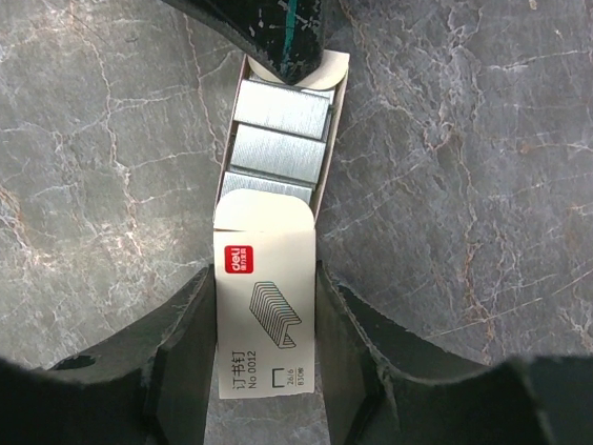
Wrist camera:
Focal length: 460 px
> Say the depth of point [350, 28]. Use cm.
around 14 cm
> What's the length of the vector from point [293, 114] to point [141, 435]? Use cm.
around 10 cm
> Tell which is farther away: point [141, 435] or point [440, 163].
point [440, 163]
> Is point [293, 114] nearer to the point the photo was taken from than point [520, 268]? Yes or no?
yes
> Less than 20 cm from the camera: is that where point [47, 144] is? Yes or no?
yes
